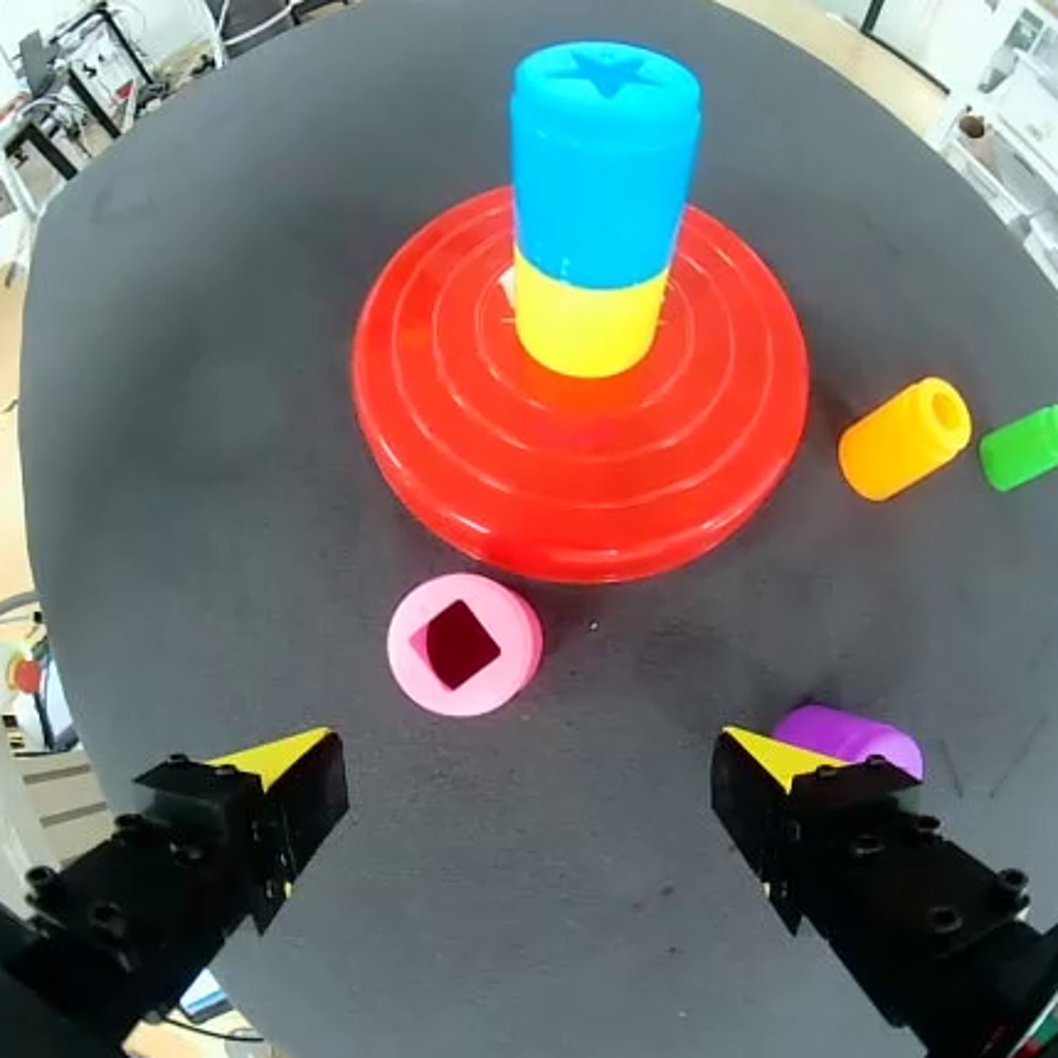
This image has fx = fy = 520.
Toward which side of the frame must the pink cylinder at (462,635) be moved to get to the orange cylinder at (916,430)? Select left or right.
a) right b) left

a)

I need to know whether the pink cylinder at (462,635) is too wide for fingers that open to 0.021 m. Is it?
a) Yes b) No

a)

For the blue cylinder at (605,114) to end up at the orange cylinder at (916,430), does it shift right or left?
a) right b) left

a)

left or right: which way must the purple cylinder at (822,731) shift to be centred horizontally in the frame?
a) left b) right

a)

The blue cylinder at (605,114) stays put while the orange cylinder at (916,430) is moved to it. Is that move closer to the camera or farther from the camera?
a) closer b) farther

a)

